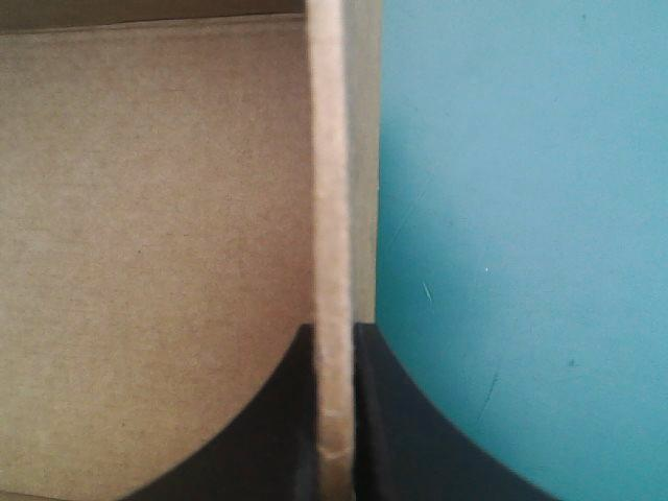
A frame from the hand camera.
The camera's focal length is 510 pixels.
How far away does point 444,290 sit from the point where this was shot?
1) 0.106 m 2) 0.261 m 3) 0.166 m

2)

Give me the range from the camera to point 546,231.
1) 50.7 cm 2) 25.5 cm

2)

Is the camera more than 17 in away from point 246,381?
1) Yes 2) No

2)

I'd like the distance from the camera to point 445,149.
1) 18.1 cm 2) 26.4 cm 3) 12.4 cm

2)

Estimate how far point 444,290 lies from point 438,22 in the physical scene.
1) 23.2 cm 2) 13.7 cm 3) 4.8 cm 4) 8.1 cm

2)

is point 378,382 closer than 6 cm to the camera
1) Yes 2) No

2)

